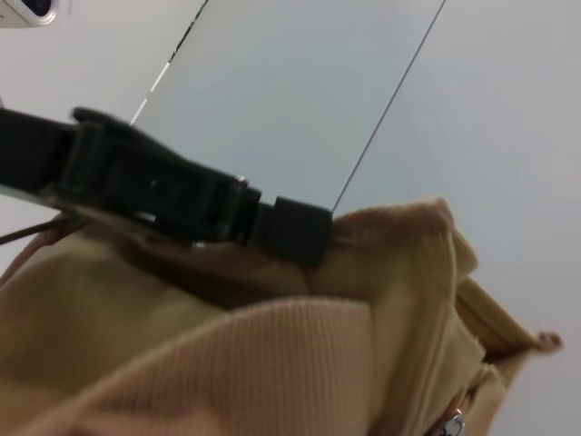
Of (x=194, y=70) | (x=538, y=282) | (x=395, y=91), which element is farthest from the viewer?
(x=194, y=70)

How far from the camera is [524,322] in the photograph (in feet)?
1.612

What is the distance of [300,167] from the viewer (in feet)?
2.205

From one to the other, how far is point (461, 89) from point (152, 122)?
1.522 feet

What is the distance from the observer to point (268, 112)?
28.98 inches

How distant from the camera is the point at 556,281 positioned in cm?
49.4

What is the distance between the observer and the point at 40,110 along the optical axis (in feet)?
2.522

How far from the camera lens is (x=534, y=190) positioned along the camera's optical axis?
0.536 metres

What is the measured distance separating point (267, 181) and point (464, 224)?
252mm

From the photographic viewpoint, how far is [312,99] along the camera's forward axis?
70.8cm

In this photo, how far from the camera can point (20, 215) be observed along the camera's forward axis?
793 millimetres

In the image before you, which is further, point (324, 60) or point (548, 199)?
point (324, 60)

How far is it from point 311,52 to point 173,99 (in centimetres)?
23.5

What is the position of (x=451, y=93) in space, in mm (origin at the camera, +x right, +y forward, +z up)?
(173, 619, 141)

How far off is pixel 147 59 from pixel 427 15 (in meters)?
0.435

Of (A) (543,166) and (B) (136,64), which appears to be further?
(B) (136,64)

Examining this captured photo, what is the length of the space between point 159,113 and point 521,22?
20.37 inches

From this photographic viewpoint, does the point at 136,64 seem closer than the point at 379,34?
No

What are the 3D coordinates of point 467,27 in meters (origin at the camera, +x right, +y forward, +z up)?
(0.199, 0.644, 0.223)

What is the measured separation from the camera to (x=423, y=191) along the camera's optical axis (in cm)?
58.6

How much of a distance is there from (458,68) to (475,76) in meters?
0.023

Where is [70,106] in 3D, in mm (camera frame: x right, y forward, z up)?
(-326, 798, 162)

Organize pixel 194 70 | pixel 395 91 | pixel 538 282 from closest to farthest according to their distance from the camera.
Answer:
pixel 538 282 → pixel 395 91 → pixel 194 70
